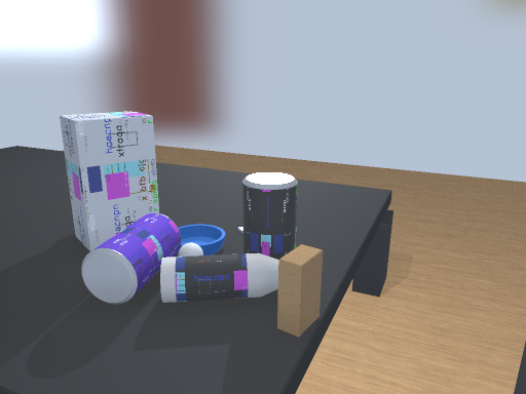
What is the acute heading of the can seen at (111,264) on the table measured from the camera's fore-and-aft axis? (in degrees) roughly 13 degrees
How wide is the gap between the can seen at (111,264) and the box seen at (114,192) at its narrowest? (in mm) roughly 50mm
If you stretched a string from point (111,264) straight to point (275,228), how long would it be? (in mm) roughly 183mm
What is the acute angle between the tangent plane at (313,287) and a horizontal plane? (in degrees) roughly 90 degrees
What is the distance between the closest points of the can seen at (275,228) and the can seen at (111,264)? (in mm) roughly 83mm
